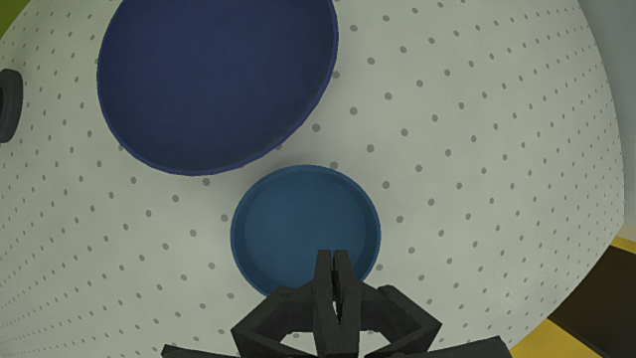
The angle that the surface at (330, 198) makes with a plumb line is 90 degrees.
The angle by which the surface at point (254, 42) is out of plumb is 90 degrees.
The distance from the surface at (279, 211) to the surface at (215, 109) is 8.6 centimeters.
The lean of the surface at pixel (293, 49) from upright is 57 degrees.
